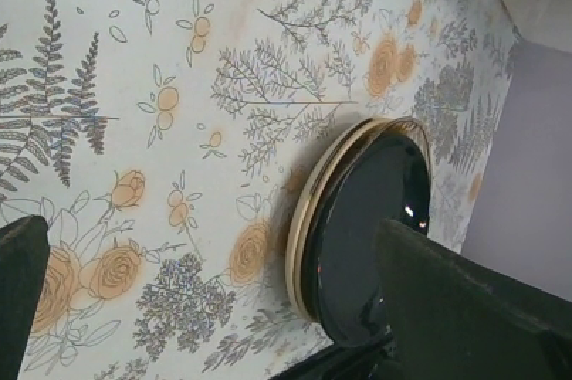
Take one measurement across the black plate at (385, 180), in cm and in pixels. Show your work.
Real size ≈ 14.2 cm
Edges: (329, 337), (400, 135)
Size in pixels = √((400 - 329)² + (337 - 135)²) = 214 px
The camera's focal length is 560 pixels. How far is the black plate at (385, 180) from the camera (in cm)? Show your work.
Distance from the camera = focal length · real size / size in pixels = 560 · 14.2 / 214 = 37.2 cm
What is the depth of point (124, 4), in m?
0.22
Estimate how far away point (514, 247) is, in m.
0.73
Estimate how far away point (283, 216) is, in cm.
35.4
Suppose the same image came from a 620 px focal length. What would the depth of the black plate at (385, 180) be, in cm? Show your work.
Distance from the camera = focal length · real size / size in pixels = 620 · 14.2 / 214 = 41.1 cm
